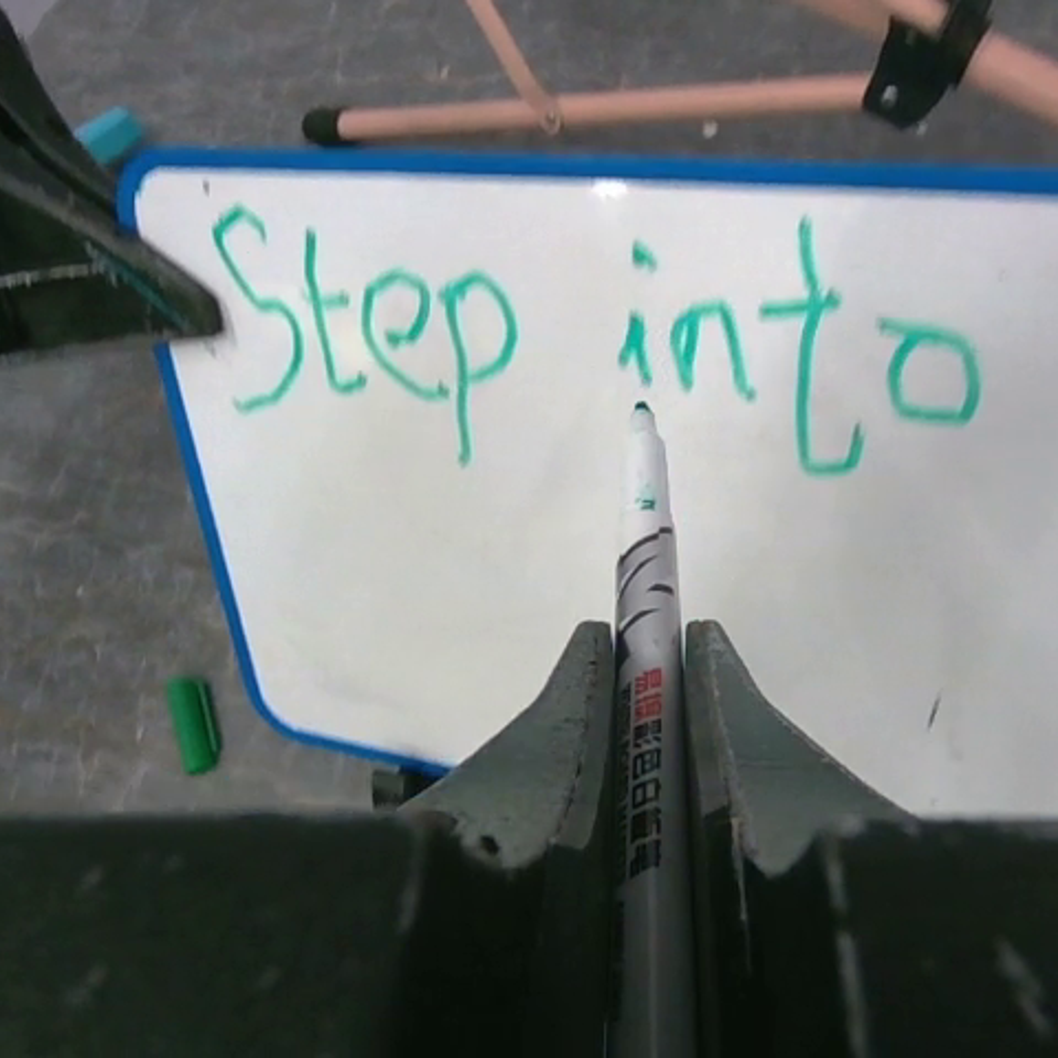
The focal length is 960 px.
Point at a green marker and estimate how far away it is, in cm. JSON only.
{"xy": [186, 693], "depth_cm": 39.3}
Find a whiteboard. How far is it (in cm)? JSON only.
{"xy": [933, 351], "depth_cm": 22.8}
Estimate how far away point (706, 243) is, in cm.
23.1
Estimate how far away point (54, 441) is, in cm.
47.0
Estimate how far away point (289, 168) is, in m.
0.253
